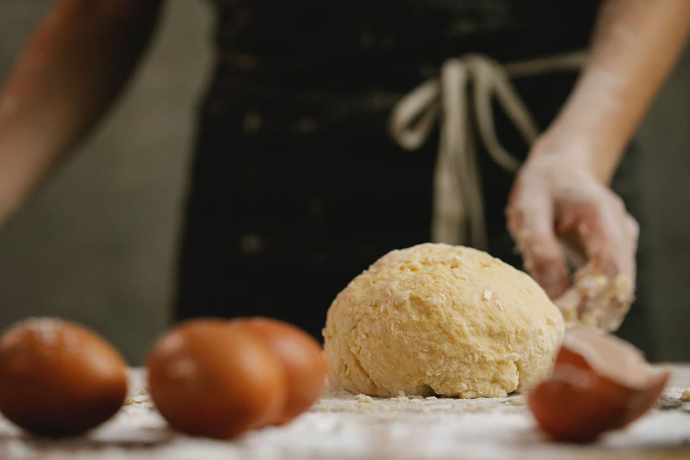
Q1. Find the distance between the pale yellow dough at pixel 441,326 and the camera. (Unit: centimetres) Answer in JSON.
A1. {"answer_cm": 63}

Q2. Find the distance between the tied apron bow at pixel 466,131 and the camera. (Unit: centimetres) Answer in JSON.
A2. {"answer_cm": 90}

Q3. Distance from the pale yellow dough at pixel 441,326 to the tied apron bow at pixel 466,131? (Unit: centimetres) Answer in JSON.
A3. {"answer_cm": 30}

Q4. length the pale yellow dough at pixel 441,326 please
(Unit: centimetres) Answer in JSON.
A4. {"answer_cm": 14}

Q5. Does the tied apron bow at pixel 466,131 fit in 30 centimetres of space side to side? Answer in JSON.
A5. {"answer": true}

